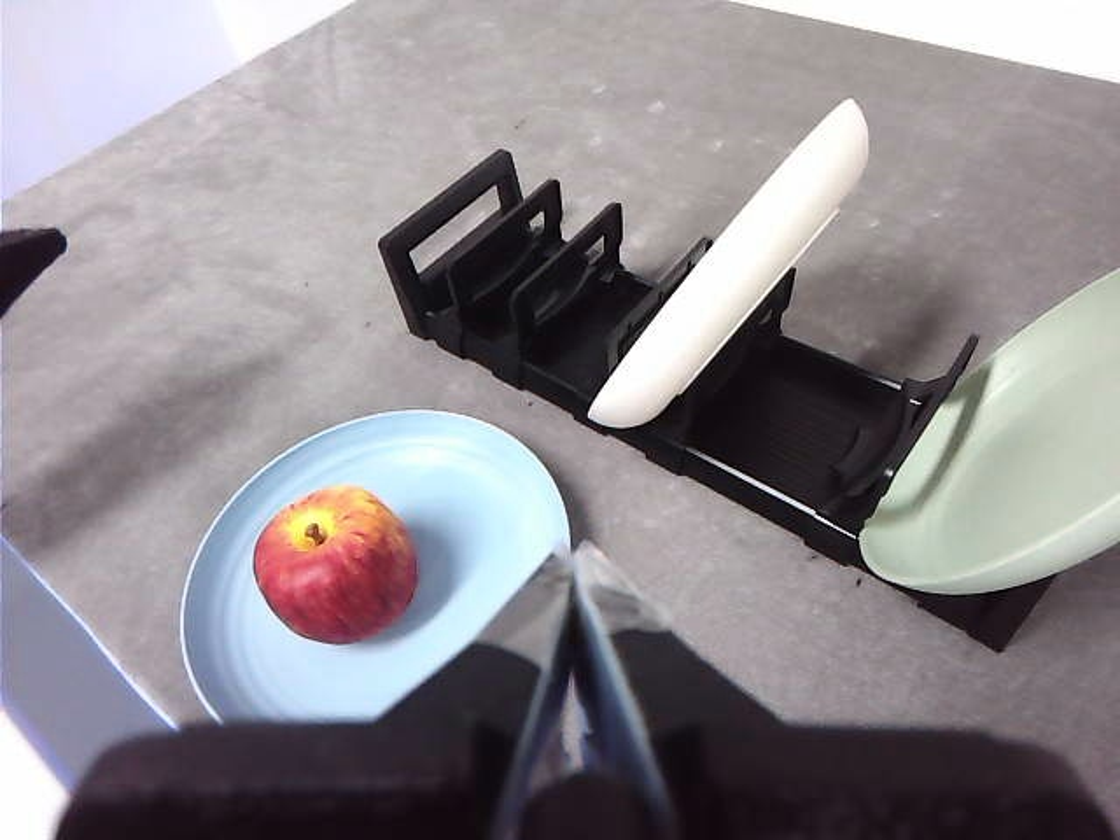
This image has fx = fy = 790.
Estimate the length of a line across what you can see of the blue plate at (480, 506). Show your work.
True size ≈ 19.9 cm
Opposite edges: (200, 697), (507, 434)
Size in pixels = √((507 - 200)² + (697 - 434)²) = 404 px
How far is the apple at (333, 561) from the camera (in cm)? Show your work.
True size ≈ 7.2 cm
Opposite edges: (301, 500), (372, 633)
Size in pixels = √((372 - 301)² + (633 - 500)²) = 151 px
Distance from the camera = focal length × true size / size in pixels = 790 × 7.2 / 151 = 37.7 cm
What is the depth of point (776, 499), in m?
0.412
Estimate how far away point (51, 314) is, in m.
0.597
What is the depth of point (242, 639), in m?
0.403
